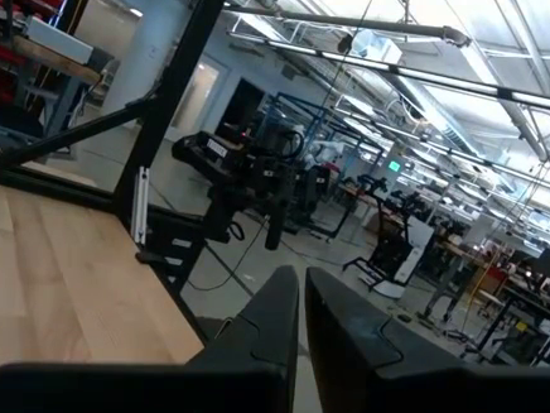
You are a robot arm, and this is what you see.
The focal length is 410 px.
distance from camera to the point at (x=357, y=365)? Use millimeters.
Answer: 66 millimeters
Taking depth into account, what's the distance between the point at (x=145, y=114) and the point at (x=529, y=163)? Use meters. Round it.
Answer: 5.26 meters
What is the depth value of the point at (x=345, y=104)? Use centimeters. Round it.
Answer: 509 centimeters
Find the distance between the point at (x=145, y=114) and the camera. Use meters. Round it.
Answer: 0.75 meters
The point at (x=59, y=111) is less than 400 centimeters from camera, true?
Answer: yes
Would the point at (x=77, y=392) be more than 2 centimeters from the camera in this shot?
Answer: yes
